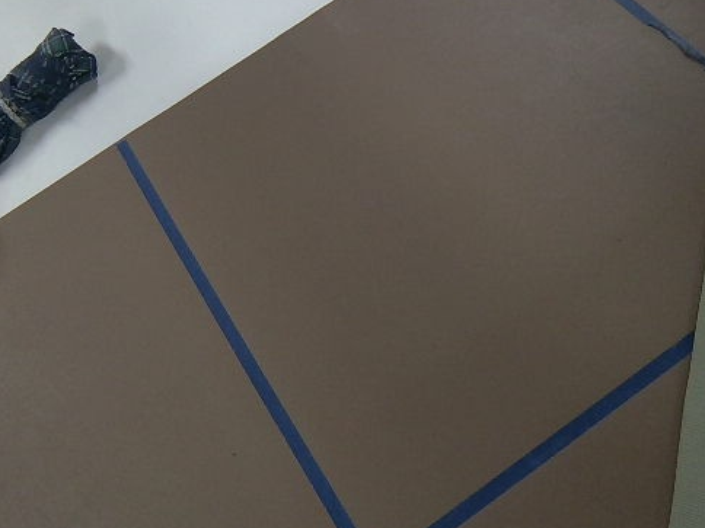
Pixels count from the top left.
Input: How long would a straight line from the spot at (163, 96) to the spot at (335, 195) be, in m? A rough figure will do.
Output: 0.30 m
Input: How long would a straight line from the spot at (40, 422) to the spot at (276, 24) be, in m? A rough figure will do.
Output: 0.46 m
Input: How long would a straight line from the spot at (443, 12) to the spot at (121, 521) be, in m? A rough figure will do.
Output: 0.46 m
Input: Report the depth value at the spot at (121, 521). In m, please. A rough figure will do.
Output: 0.46 m
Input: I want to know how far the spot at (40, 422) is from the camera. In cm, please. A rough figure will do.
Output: 50 cm
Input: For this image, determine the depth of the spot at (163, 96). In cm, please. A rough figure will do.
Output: 72 cm
